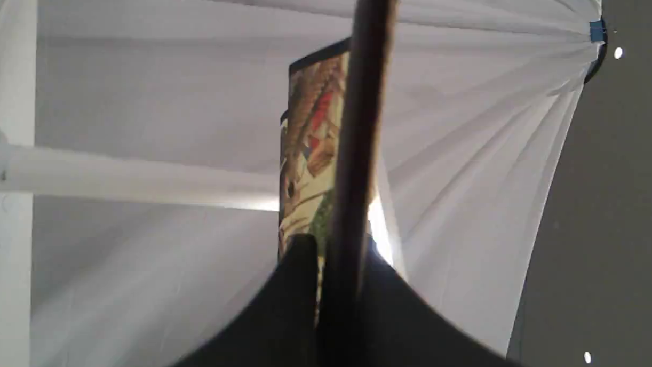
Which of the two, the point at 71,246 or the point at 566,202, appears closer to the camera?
the point at 71,246

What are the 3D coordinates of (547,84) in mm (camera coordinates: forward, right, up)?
(1359, 626, 282)

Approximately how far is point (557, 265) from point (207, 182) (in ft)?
7.147

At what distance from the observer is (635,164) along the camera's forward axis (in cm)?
211.3

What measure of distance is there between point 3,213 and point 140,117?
0.807 meters

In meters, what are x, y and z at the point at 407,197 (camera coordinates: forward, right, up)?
(1.371, 0.232, -0.038)

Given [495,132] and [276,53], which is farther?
[495,132]

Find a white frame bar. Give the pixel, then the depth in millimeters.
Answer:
[134, 176], 347 millimeters

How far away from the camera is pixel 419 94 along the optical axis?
126.8 cm

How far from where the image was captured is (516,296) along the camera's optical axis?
151.3 cm

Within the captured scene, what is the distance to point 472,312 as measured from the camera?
1.495 metres

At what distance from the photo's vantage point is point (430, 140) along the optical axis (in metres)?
1.332

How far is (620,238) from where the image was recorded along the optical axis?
7.187 ft

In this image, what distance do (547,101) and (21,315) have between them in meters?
1.339

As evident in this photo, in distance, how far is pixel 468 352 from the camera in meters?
0.069

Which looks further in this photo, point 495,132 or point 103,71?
point 495,132

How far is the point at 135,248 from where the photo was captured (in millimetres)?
1234

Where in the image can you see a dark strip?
(354, 165)

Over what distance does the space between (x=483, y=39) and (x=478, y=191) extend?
0.428 meters
